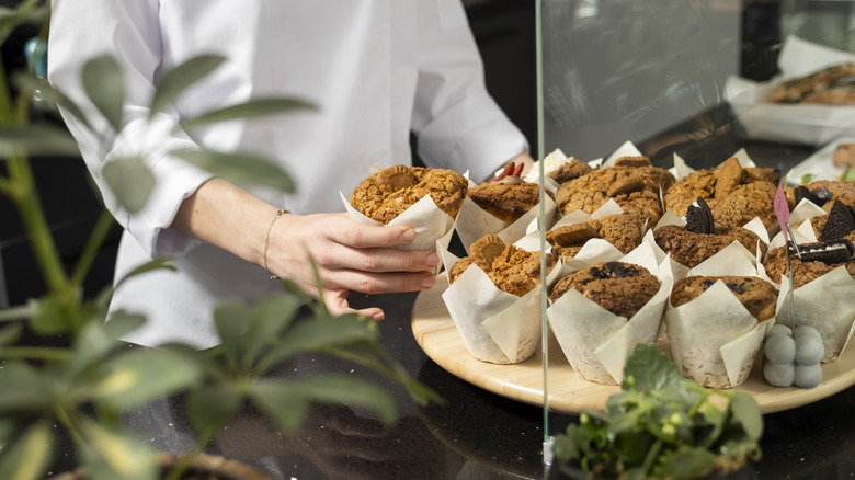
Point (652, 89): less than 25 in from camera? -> nope
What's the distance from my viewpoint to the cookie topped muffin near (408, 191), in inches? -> 37.2 in
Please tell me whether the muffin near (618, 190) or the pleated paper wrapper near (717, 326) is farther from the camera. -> the muffin
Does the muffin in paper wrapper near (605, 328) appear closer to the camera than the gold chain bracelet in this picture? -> yep
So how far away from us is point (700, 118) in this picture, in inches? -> 38.1 in
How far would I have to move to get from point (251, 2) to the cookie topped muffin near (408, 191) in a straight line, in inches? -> 9.9 in
